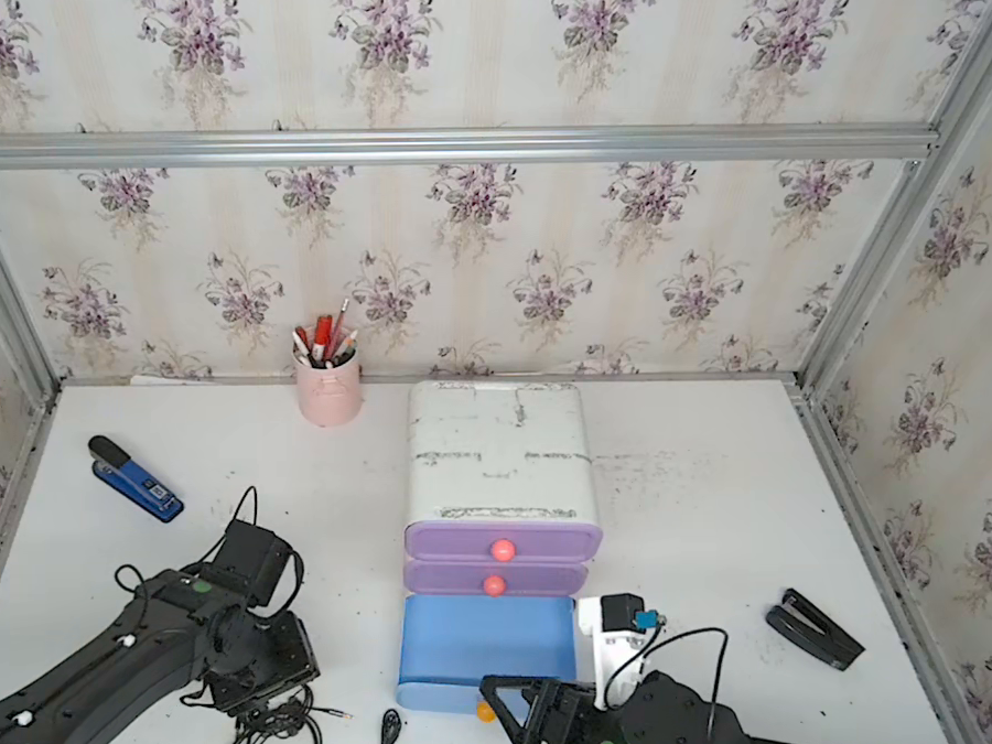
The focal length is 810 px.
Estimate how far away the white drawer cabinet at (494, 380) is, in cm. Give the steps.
Real size ≈ 18.9 cm
Opposite edges: (409, 381), (578, 380)
Size in pixels = √((578 − 409)² + (381 − 380)²) = 169 px
Distance from the camera = focal length × real size / size in pixels = 810 × 18.9 / 169 = 90.6 cm
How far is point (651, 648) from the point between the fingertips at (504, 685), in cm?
14.7
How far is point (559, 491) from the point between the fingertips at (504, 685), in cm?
21.9
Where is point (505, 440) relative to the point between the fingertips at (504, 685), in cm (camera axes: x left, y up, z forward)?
-2.0, 22.0, 14.8
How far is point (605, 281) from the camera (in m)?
1.151
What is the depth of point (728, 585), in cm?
99.6
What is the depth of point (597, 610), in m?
0.658
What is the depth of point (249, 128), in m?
0.974
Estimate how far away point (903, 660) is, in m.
0.954
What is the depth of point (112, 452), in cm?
107.1
